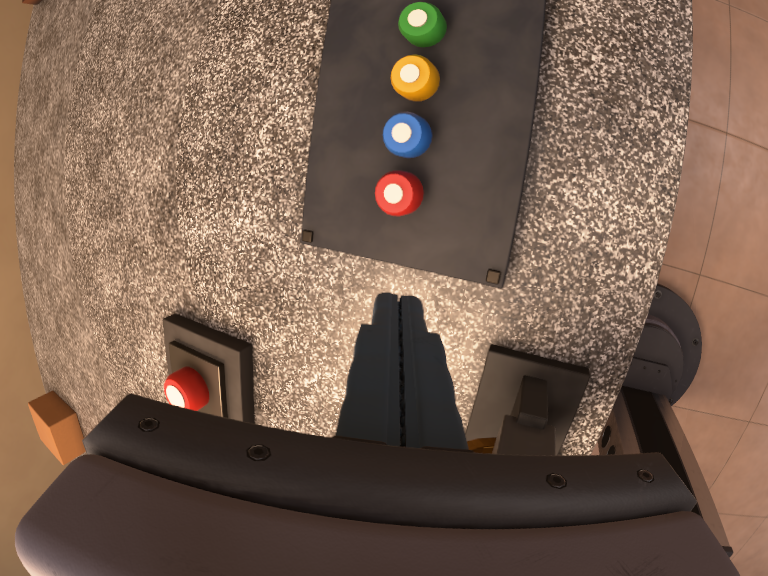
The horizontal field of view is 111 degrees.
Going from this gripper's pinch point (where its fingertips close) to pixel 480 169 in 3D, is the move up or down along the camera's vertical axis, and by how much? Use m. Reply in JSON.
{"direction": "up", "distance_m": 0.111}

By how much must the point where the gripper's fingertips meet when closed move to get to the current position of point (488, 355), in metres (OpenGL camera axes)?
(0.089, -0.047, -0.145)

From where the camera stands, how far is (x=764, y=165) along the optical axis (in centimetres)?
78.0

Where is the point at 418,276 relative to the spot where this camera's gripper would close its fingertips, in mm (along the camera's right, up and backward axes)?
(26, 25, -170)

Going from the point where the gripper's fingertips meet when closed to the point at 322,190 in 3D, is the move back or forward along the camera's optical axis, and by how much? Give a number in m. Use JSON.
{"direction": "forward", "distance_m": 0.158}

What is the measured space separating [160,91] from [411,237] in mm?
415

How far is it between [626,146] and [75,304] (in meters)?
0.951

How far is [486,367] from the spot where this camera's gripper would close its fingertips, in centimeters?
18.2

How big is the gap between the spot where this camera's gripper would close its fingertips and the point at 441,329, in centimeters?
18.3

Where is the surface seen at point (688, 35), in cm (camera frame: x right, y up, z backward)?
(26.8, 22.2, -22.6)

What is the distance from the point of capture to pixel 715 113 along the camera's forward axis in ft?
2.667

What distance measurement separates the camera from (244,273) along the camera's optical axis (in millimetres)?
455

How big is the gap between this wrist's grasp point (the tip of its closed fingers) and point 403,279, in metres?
0.178

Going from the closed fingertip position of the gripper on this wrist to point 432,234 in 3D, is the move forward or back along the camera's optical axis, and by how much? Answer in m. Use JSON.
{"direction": "forward", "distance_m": 0.130}

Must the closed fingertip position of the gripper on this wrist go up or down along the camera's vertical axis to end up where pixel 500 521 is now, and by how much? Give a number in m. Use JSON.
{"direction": "down", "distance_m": 0.026}

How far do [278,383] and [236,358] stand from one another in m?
0.062

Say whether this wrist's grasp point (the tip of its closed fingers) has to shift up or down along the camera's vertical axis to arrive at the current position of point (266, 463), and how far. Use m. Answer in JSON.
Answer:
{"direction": "down", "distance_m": 0.017}

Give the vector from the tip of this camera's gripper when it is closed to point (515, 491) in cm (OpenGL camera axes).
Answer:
(1.8, -2.4, 14.2)

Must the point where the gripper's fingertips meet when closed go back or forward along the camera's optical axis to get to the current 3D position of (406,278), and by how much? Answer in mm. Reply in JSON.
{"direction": "forward", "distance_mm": 175}

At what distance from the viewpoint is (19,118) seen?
2.136ft
